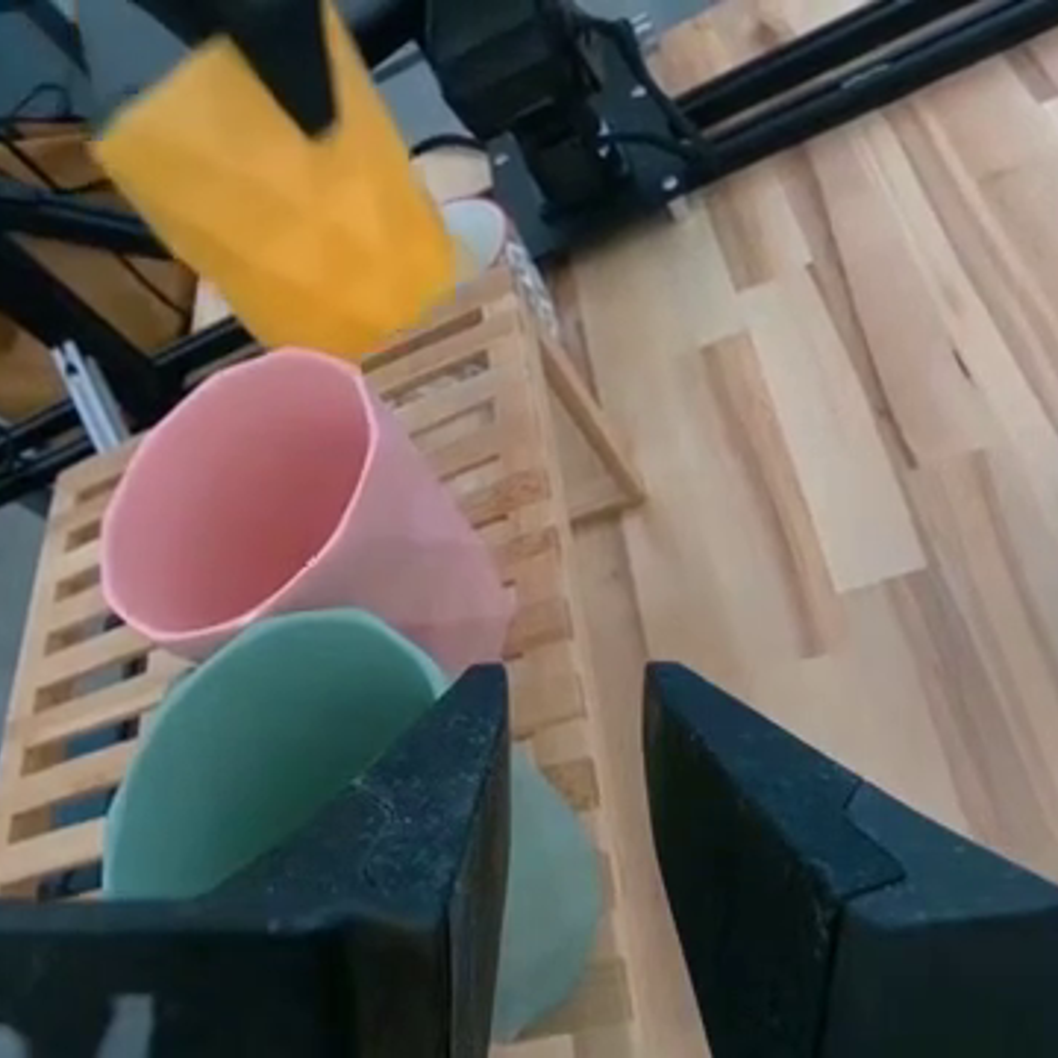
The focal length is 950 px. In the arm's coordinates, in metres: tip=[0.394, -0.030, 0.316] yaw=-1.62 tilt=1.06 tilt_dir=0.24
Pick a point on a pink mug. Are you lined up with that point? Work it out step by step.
Pink mug: pixel (283, 512)
Where the gripper would land if lowered straight down: (920, 1054)
Offset right in the image ~ -0.126 m
Offset up in the image ~ 0.125 m
Image right, in the arm's axes = (cos(yaw), sin(yaw)) = (cos(-1.62), sin(-1.62)) = (-0.049, -0.999)
Image up, in the arm's axes = (-sin(yaw), cos(yaw)) = (0.999, -0.049)
Move = offset right * image right + offset up * image up = -0.126 * (-0.049, -0.999) + 0.125 * (0.999, -0.049) = (0.131, 0.120) m
New position = tip + move = (0.394, -0.030) + (0.131, 0.120) = (0.525, 0.090) m
Distance to move = sqrt(0.131**2 + 0.120**2) = 0.178 m
Lined up (within 0.02 m)? 0.178 >= 0.02, so no
